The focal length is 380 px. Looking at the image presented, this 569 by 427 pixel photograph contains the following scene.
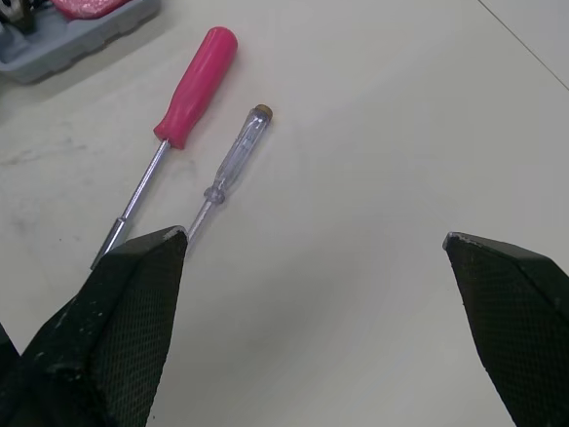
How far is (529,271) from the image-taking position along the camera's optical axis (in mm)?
69

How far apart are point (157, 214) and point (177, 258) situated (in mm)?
148

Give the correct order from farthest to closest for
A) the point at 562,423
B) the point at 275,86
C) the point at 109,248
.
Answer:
the point at 275,86 > the point at 109,248 > the point at 562,423

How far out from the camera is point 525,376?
69mm

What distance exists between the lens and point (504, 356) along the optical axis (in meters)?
0.075

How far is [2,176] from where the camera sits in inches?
9.31

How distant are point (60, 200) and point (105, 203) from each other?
27 millimetres

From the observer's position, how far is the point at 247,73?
25.8 cm

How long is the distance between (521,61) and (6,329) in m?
0.382

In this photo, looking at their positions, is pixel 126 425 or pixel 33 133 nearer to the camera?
pixel 126 425

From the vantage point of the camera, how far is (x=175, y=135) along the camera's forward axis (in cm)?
23.2

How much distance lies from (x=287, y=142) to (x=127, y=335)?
0.649 feet

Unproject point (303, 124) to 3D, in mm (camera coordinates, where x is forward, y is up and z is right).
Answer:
(251, 59, 12)

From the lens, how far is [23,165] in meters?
0.239

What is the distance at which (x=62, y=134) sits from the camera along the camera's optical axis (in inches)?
9.63

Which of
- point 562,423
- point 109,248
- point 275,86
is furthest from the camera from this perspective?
point 275,86

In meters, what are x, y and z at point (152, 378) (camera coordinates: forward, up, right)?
(0.076, -0.033, -0.026)

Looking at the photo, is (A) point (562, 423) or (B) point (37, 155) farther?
(B) point (37, 155)

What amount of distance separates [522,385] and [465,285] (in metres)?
0.027

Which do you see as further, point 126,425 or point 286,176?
point 286,176

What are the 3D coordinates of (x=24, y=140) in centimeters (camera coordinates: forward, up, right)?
(24.3, 4.6, -16.6)

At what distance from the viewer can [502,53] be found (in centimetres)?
27.6

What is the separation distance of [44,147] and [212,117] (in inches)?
4.25
